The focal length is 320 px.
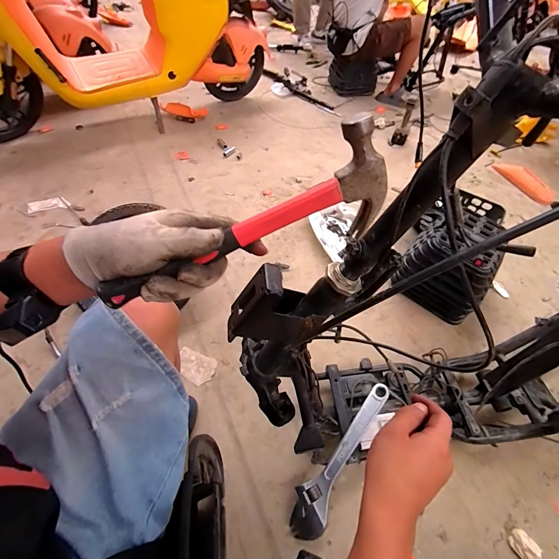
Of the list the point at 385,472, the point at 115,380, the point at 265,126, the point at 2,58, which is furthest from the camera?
the point at 265,126

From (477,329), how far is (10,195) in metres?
1.974

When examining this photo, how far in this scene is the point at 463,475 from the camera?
0.828 metres

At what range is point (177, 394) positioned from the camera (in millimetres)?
507

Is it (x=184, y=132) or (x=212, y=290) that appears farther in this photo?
(x=184, y=132)

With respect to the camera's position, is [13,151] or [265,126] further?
[265,126]

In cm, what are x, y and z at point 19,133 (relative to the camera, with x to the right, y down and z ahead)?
(-133.9, -75.3, 165.5)

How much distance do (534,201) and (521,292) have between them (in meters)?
0.731

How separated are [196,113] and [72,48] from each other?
74.3 cm

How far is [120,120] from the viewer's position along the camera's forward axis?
1916 millimetres

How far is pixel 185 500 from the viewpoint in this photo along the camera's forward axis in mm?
522

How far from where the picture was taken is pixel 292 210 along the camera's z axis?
28.8cm

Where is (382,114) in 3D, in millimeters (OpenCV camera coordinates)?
(748, -1195, 2333)

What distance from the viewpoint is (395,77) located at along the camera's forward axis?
236.8cm

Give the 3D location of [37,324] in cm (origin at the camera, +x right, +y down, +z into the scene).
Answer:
(-22.7, 4.2, 30.2)

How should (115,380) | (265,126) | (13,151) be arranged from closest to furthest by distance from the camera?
(115,380)
(13,151)
(265,126)

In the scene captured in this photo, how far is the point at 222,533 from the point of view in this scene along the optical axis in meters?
0.701

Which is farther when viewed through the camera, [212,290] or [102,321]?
[212,290]

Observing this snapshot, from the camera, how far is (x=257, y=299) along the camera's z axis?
36.5 centimetres

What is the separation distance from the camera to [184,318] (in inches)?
41.52

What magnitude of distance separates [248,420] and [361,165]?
2.511ft

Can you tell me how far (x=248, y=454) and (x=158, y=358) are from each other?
48.0 cm

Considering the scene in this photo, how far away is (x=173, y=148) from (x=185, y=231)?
1.709m
